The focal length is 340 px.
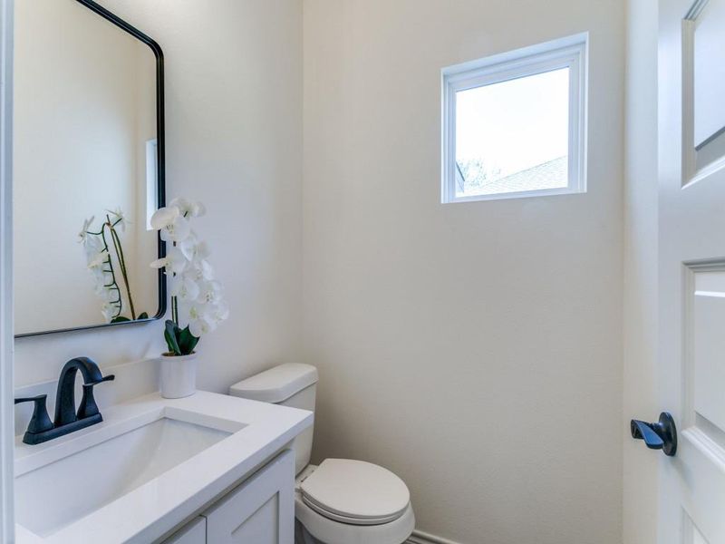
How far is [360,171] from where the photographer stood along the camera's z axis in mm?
1608

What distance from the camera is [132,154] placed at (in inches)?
39.3

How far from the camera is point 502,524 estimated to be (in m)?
1.35

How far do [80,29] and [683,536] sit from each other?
166 cm

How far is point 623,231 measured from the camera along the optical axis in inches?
46.9

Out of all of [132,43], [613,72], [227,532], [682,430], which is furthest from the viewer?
[613,72]

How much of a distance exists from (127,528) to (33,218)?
704 millimetres

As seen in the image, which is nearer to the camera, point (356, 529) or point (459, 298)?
point (356, 529)

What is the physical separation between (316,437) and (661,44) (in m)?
1.86

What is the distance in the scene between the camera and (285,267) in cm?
162

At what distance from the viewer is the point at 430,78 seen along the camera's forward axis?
1.47 m

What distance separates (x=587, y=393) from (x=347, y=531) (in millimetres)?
959

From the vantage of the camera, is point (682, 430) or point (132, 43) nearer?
point (682, 430)

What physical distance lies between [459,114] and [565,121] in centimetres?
43

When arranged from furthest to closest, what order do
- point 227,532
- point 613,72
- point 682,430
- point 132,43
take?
point 613,72 → point 132,43 → point 227,532 → point 682,430

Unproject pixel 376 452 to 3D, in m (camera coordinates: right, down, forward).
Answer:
(0.07, 0.84, 1.58)

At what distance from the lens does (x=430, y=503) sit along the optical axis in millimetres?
1479

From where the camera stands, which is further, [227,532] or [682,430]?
[227,532]

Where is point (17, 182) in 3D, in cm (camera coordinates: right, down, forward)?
(-76, -20, 75)

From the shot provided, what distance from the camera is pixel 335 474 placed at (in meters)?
1.32

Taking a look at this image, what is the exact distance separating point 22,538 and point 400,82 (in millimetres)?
1733

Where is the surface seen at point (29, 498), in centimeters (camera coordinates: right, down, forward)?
(-65, 44, 67)

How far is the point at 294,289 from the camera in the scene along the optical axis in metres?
1.68
